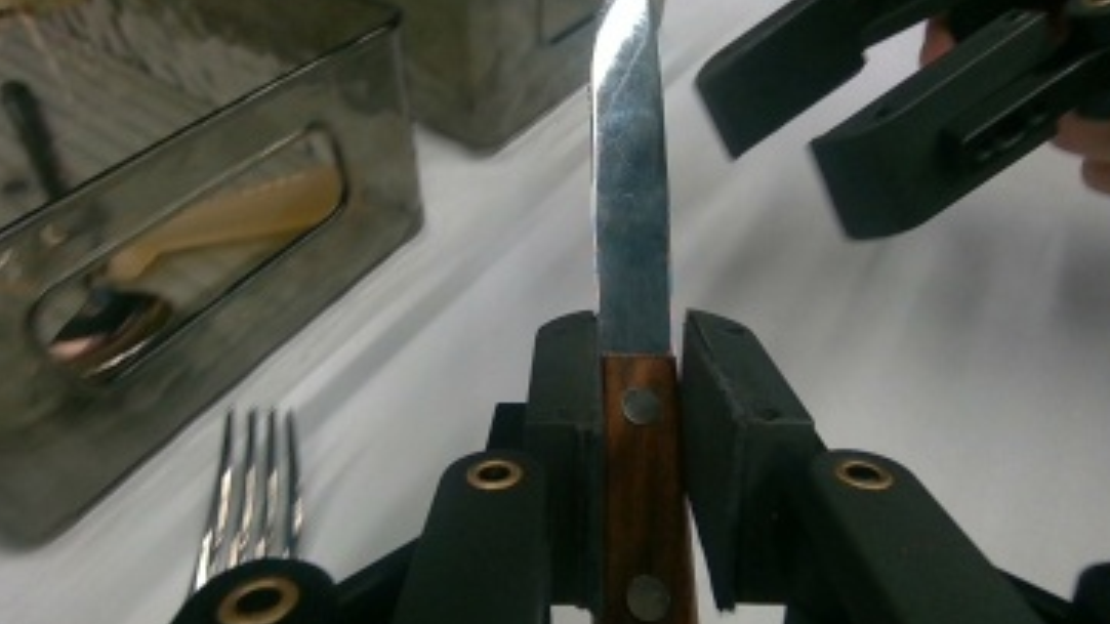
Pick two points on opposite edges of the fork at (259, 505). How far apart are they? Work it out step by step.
Physical size ≈ 2.5 cm
Endpoints: (212, 497), (303, 514)
Apparent size = √((303 - 212)² + (514 - 497)²) = 93 px
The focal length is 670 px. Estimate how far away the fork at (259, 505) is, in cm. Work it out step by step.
Distance = focal length × physical size / apparent size = 670 × 2.5 / 93 = 18.0 cm
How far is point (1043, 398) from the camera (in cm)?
21.0
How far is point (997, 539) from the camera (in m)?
0.18
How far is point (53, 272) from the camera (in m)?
0.13
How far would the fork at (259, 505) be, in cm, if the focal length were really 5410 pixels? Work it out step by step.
Distance = focal length × physical size / apparent size = 5410 × 2.5 / 93 = 145.4 cm
